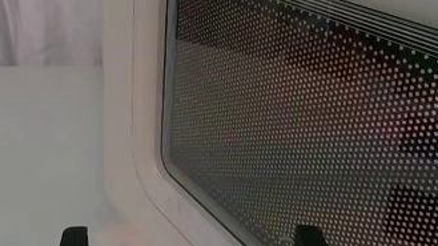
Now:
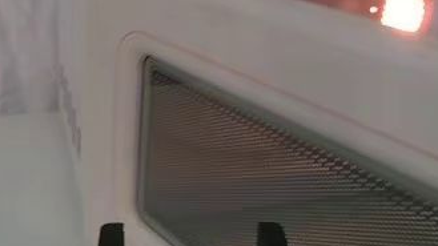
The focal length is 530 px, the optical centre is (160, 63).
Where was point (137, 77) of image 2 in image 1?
out of view
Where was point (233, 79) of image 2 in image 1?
out of view
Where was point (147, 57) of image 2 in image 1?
out of view
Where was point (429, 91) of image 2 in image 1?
out of view
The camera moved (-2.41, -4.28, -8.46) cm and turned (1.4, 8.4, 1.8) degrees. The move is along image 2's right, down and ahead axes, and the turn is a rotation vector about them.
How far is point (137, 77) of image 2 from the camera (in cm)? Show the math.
In image 1: out of view, so can't triangulate
Depth by eye ≈ 34.4 cm
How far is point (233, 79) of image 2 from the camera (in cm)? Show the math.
In image 1: out of view, so can't triangulate
Depth by eye ≈ 27.1 cm
